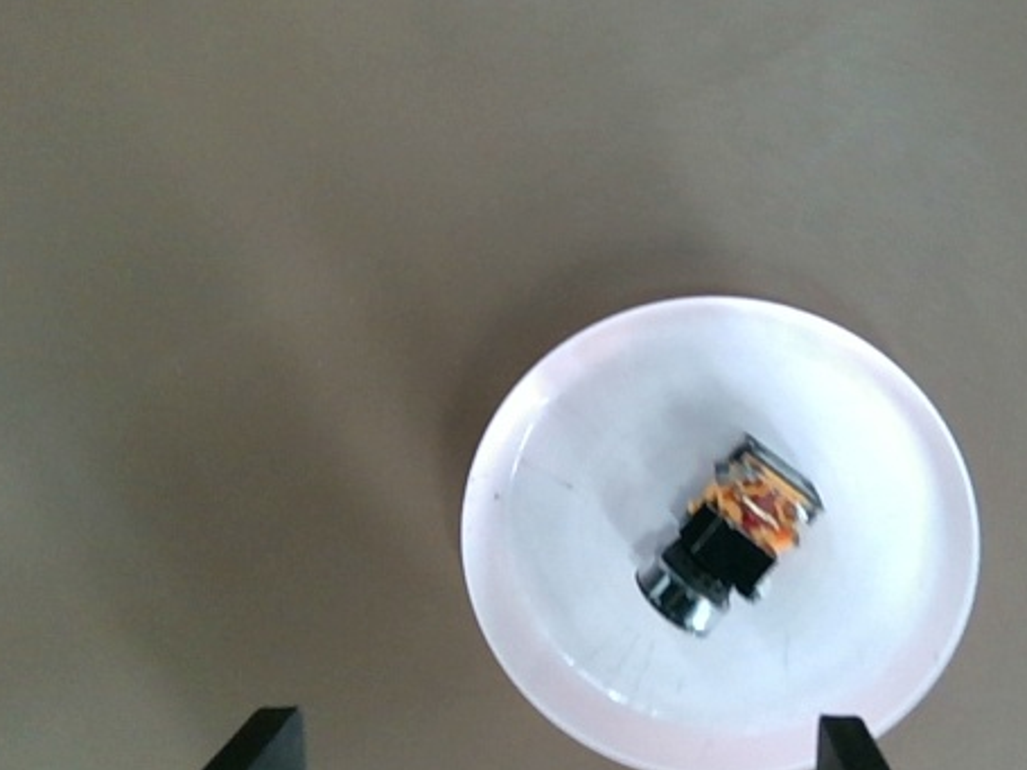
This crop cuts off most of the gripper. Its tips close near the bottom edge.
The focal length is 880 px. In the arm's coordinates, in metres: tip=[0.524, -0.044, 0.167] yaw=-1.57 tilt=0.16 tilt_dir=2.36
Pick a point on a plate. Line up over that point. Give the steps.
Plate: pixel (592, 457)
Spot straight below the gripper: (642, 473)
Error right in the picture ≈ -0.019 m
Error up in the picture ≈ 0.006 m
Picture right, in the arm's axes = (cos(yaw), sin(yaw)) = (cos(-1.57), sin(-1.57)) = (0.001, -1.000)
Picture up, in the arm's axes = (-sin(yaw), cos(yaw)) = (1.000, 0.001)
Move = error right × picture right + error up × picture up = -0.019 × (0.001, -1.000) + 0.006 × (1.000, 0.001) = (0.006, 0.019) m
Goal = tip + move = (0.524, -0.044) + (0.006, 0.019) = (0.530, -0.025) m
Length of the move = √(0.006² + 0.019²) = 0.01992 m
Lined up already (within 0.02 m)? 0.01992 < 0.02, so yes
